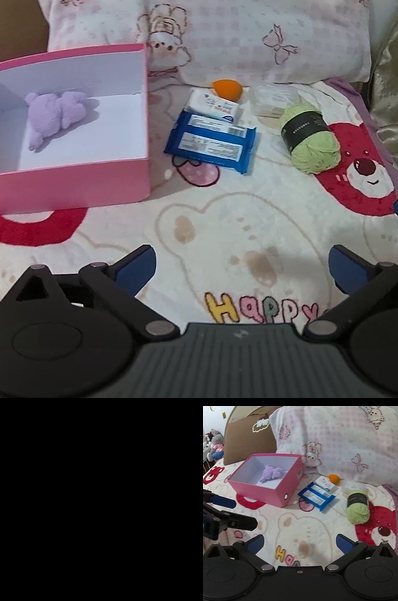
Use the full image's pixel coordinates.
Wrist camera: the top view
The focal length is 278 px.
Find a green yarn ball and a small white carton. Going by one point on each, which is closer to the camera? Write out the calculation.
Green yarn ball: at (312, 140), depth ~ 40.5 cm
Small white carton: at (214, 105), depth ~ 45.0 cm
Comparison: 40.5 < 45.0
Answer: green yarn ball
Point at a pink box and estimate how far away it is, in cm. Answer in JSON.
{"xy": [51, 177], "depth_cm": 25.5}
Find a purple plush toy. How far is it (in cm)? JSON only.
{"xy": [55, 114], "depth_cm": 34.9}
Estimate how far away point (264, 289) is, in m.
0.35
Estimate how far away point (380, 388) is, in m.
0.04
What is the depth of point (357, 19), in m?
0.48
